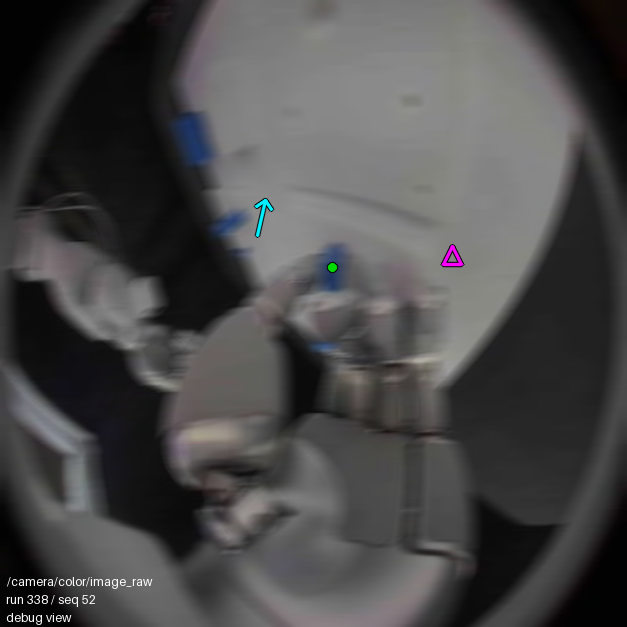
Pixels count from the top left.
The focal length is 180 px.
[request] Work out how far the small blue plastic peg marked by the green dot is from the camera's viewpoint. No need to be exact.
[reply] 0.11 meters
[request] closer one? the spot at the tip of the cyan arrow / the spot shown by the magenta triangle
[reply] the spot shown by the magenta triangle
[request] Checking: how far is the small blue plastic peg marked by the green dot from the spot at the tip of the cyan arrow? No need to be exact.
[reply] 0.11 meters
